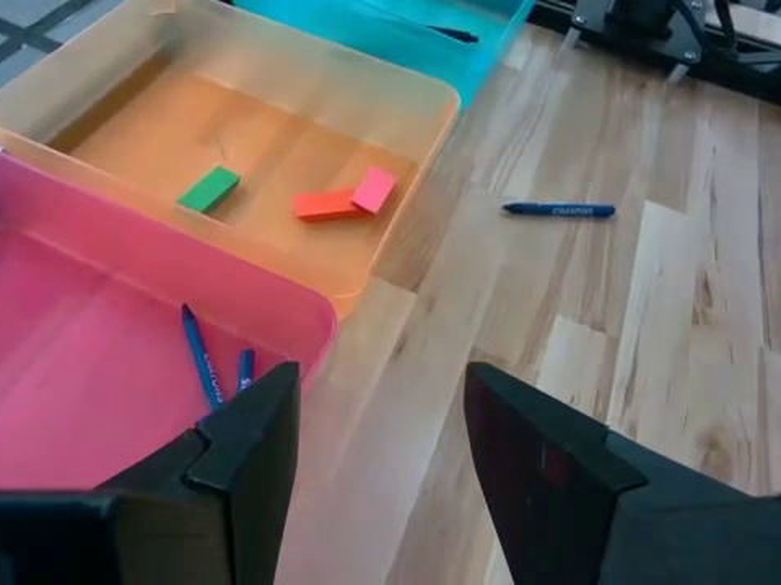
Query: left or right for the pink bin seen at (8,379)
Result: Left
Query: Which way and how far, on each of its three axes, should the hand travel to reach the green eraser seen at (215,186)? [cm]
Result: Left 10.0cm, then up 0.3cm, then forward 27.3cm
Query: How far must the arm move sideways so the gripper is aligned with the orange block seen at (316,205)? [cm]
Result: Left 3.0cm
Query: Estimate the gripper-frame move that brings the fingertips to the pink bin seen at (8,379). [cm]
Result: Left 19.5cm, then down 8.5cm, then forward 15.8cm
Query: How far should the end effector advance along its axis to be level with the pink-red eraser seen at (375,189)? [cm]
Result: 28.2cm
